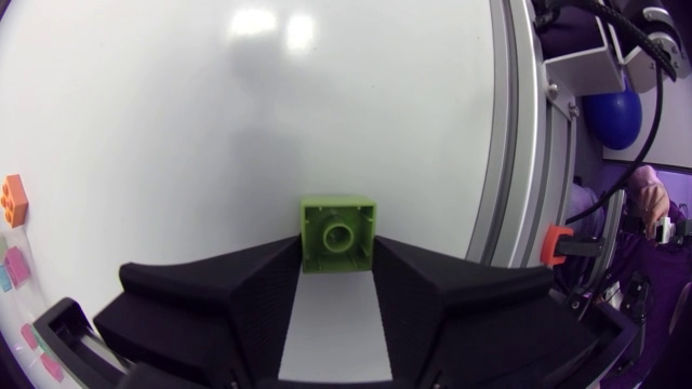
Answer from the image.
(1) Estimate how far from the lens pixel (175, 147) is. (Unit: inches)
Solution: 4.1 in.
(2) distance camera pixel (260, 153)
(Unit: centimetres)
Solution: Approximately 11.3 cm.
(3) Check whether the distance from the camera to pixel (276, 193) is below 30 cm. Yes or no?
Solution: yes
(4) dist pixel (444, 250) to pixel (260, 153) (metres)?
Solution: That's roughly 0.126 m.
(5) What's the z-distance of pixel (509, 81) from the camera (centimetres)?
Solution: The camera is 12.9 cm from pixel (509, 81).
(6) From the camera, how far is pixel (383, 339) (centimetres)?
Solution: 13.9 cm or so.
